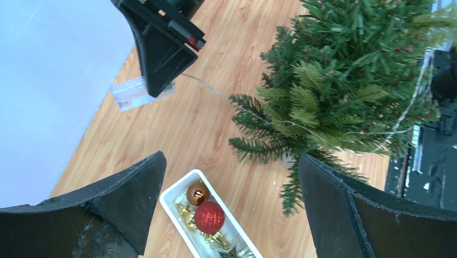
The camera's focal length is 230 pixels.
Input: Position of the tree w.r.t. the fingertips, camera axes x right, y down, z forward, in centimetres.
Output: (6.7, -2.9, 4.8)
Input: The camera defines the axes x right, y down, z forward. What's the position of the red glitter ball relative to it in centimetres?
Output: (-4.0, 15.4, 41.9)
